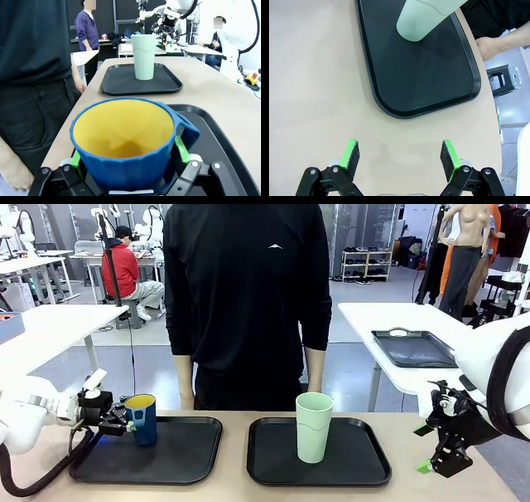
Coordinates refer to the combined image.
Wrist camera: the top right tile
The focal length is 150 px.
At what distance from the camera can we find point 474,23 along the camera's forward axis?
44.4 cm

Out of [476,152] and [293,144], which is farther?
[476,152]

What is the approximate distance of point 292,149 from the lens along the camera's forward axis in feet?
0.66

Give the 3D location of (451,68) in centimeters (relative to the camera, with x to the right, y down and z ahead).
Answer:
(12.0, -7.6, 31.9)

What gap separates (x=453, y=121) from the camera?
304 millimetres

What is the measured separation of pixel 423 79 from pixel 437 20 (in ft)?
0.39

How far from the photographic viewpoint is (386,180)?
0.798 ft

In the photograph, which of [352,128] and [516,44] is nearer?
[352,128]

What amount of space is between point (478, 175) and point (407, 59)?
0.25 m

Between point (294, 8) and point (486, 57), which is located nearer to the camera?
point (294, 8)

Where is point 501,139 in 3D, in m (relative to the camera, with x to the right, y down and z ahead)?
(1.198, 0.444, 1.412)

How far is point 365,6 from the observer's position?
0.28 meters

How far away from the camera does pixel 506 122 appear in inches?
60.46

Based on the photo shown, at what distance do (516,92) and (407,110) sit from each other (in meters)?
2.30

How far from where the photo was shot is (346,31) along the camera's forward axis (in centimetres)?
26.1

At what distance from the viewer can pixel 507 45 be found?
1.252 ft

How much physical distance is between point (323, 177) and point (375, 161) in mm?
172

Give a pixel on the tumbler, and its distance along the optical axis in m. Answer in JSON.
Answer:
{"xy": [424, 20], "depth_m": 0.225}
